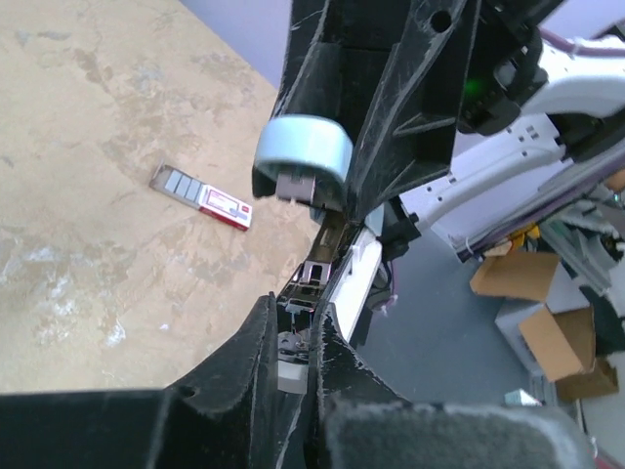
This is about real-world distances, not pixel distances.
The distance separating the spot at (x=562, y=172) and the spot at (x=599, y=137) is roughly 13.0 inches.
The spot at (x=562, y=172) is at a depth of 29.3 inches.
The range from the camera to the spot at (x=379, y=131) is 5.7 inches.
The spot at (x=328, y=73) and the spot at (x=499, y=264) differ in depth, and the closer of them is the spot at (x=328, y=73).
